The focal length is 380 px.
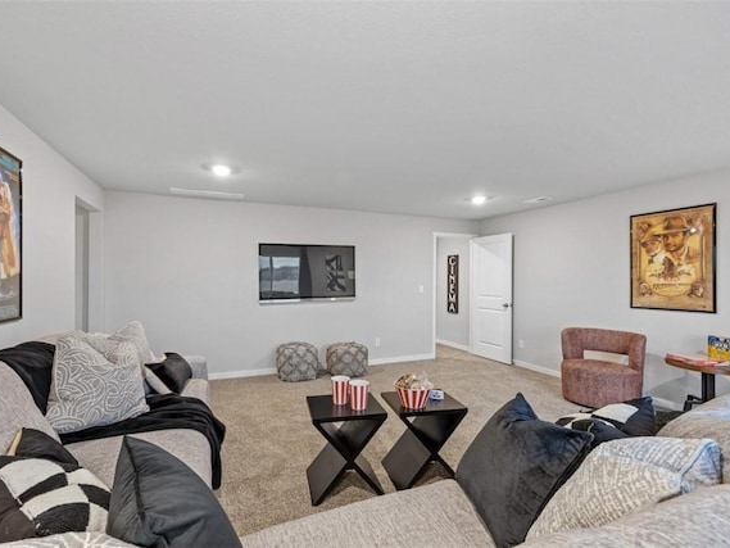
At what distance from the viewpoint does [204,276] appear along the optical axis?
4.69 m

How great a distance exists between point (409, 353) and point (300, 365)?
6.41 feet

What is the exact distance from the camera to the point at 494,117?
7.77 ft

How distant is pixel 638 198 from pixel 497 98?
303 centimetres

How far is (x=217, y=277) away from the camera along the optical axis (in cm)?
475

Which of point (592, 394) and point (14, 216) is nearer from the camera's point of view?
point (14, 216)

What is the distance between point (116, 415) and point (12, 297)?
0.98 m

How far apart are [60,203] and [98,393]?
1.84 meters

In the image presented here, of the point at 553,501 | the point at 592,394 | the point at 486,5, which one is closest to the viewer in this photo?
the point at 553,501

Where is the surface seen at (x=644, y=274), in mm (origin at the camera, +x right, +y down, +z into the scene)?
(2928, 0, 4119)

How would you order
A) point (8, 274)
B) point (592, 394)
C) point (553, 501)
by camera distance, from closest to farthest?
1. point (553, 501)
2. point (8, 274)
3. point (592, 394)

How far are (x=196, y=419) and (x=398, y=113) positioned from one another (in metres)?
2.11

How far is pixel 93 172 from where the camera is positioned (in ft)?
11.3

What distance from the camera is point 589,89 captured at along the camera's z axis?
2028 mm

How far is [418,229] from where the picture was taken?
6.00m

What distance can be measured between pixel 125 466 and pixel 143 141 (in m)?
2.53

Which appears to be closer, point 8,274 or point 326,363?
point 8,274

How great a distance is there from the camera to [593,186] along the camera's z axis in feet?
13.6

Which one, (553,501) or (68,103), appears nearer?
(553,501)

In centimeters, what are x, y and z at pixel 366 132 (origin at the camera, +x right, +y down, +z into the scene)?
(0, -95, 258)

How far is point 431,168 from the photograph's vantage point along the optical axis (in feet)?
11.3

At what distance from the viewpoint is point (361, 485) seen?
7.60ft

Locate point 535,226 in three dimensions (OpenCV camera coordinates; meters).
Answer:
(2.38, -0.66, 5.43)
